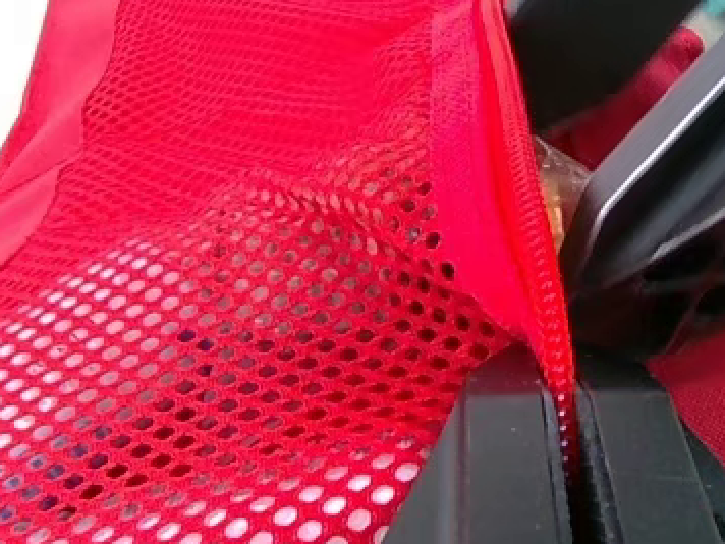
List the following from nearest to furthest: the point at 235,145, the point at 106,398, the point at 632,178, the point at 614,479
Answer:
the point at 614,479 < the point at 632,178 < the point at 106,398 < the point at 235,145

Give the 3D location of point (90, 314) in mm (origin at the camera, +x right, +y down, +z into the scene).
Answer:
(-43, 7, 136)

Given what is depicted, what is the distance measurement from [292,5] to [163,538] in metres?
0.137

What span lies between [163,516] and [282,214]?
52 mm

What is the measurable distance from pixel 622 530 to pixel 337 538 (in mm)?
46

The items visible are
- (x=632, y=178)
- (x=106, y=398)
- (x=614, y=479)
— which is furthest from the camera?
(x=106, y=398)

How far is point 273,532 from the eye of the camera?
94mm

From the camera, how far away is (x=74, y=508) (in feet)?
0.357

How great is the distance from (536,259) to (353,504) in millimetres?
37

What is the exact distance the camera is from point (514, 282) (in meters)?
0.084

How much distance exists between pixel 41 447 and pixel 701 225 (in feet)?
0.308

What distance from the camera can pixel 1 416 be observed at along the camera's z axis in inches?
4.99

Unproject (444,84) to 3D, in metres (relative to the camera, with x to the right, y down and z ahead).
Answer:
(0.012, -0.028, 0.118)

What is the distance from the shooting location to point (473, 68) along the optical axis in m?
0.116

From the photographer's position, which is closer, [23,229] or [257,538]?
[257,538]

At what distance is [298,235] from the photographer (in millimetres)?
128

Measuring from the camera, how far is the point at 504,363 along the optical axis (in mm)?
78

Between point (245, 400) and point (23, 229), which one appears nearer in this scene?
point (245, 400)

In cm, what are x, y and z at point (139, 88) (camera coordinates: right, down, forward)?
(-5.2, -4.3, 19.8)

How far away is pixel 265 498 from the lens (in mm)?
98

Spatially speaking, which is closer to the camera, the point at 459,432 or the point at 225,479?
the point at 459,432

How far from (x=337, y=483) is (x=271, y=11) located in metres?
0.135

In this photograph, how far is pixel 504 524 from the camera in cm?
6.0
